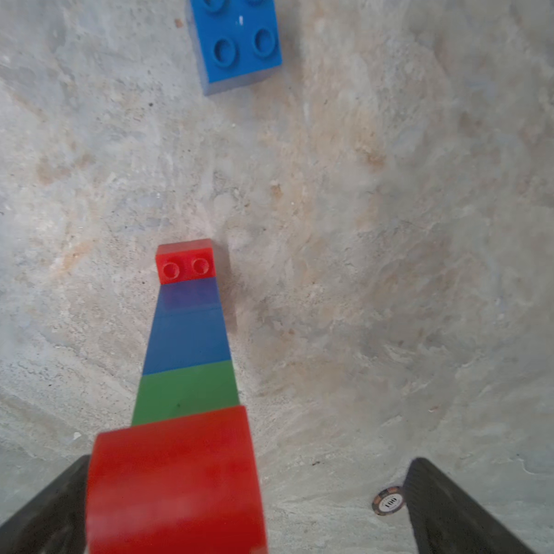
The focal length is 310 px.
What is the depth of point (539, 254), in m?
0.24
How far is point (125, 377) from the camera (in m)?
0.22
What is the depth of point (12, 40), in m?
0.14
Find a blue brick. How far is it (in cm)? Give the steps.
Position in the image: (232, 27)
Endpoints: (195, 47), (277, 32)
Size in pixels = √((277 − 195)² + (47 − 32)²) = 83 px
Actual size ≈ 3.3 cm
Depth = focal length × actual size / size in pixels = 310 × 3.3 / 83 = 12.3 cm
